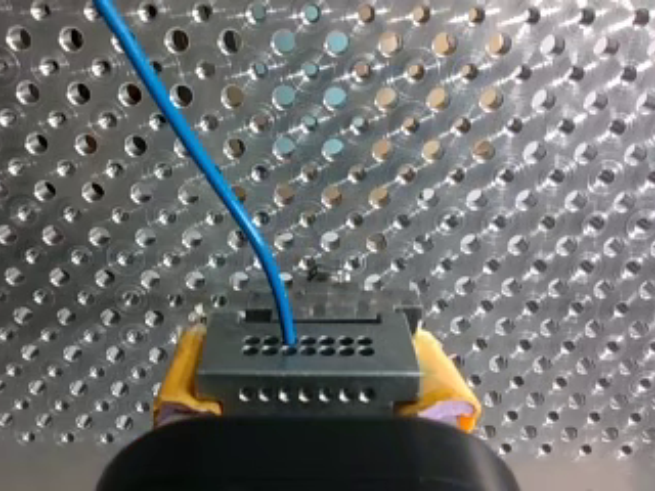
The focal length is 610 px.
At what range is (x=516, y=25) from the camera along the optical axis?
234mm

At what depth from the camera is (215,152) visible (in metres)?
0.25

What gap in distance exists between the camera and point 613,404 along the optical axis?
0.31 meters

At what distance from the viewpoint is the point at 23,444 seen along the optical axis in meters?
0.31

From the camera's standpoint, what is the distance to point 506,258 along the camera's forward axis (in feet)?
0.89

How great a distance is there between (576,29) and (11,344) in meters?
0.28

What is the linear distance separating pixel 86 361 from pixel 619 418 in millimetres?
259

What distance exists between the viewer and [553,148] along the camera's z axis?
0.25 m

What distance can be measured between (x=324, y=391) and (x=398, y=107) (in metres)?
0.16

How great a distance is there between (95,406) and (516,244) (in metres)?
0.21

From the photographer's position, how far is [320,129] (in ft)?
0.81

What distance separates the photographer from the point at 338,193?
0.26 m

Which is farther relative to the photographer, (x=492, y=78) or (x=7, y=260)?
(x=7, y=260)

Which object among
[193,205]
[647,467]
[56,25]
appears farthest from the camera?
[647,467]

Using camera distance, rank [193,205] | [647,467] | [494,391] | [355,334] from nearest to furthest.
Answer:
1. [355,334]
2. [193,205]
3. [494,391]
4. [647,467]

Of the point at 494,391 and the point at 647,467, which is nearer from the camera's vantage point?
the point at 494,391

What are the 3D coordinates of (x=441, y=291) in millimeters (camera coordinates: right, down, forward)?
(51, 21, 278)

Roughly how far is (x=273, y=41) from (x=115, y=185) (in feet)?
0.29

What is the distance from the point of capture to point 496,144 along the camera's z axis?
25.2 centimetres

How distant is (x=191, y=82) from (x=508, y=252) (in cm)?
15.0

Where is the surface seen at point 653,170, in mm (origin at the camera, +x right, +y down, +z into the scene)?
(132, -30, 258)

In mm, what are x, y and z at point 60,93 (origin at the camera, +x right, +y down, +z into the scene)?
(-105, -60, 240)

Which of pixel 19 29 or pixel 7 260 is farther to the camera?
pixel 7 260
